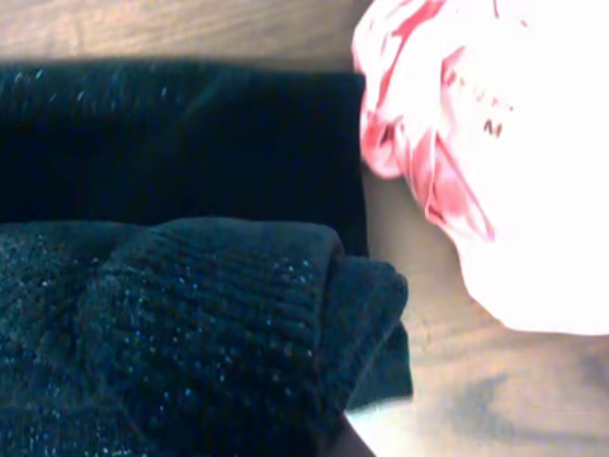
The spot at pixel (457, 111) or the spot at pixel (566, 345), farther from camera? The spot at pixel (566, 345), by depth.
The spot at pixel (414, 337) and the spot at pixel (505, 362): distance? Straight line: 5.8 centimetres.
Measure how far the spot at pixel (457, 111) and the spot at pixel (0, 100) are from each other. I'd say 28.9 centimetres.
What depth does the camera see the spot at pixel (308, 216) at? That's 26.2 centimetres.
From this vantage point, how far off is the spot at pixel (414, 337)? It's about 26.5 centimetres away.
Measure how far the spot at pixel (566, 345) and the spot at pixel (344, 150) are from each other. That's roughly 18.3 centimetres.
